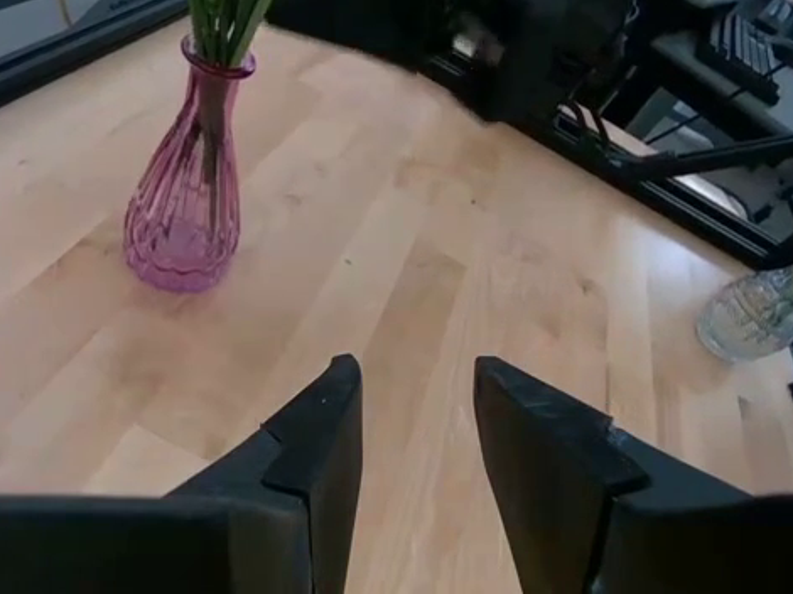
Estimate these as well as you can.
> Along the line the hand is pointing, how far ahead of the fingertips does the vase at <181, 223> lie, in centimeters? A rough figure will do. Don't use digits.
twenty centimetres
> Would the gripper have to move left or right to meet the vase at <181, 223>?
left
